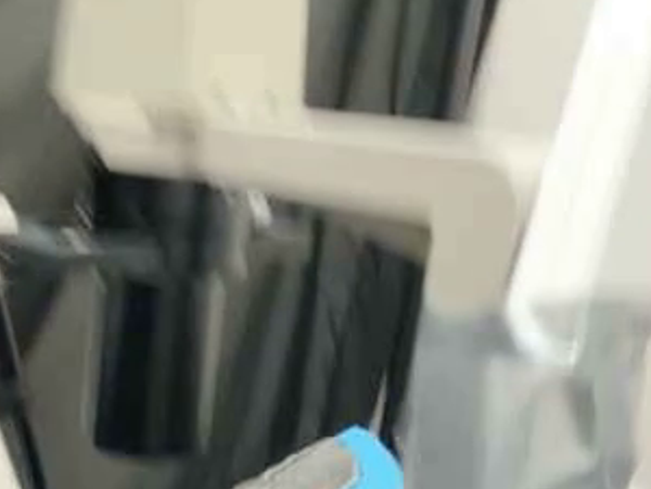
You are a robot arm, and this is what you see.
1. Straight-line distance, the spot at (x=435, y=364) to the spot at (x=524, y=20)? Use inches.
I'd say 36.4 inches.
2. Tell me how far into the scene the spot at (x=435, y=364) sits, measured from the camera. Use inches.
Close to 9.3 inches.
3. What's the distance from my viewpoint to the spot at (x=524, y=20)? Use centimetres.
The camera is 109.8 centimetres from the spot at (x=524, y=20).
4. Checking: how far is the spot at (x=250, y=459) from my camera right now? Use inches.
Somewhere near 45.3 inches.
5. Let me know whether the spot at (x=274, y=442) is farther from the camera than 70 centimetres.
yes
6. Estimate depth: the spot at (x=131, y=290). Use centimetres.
Depth: 33.2 centimetres.
